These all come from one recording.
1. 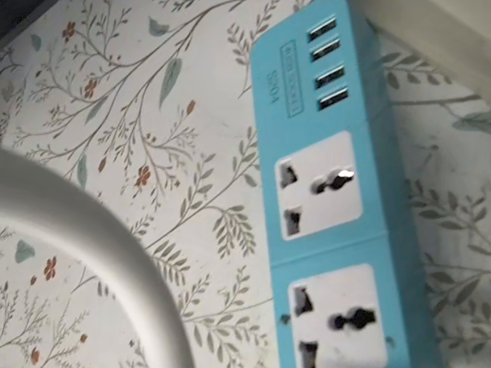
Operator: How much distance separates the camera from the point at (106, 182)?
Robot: approx. 0.329 m
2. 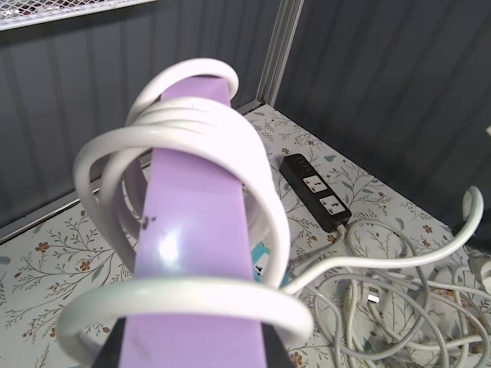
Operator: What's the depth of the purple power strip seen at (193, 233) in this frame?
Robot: approx. 0.091 m
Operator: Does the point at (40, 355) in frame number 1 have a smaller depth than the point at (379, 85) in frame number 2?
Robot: yes
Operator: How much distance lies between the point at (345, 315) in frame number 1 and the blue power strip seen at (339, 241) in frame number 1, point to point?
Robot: approx. 0.025 m
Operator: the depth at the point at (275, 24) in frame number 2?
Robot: approx. 0.764 m
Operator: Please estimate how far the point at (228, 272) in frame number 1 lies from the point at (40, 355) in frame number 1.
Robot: approx. 0.174 m
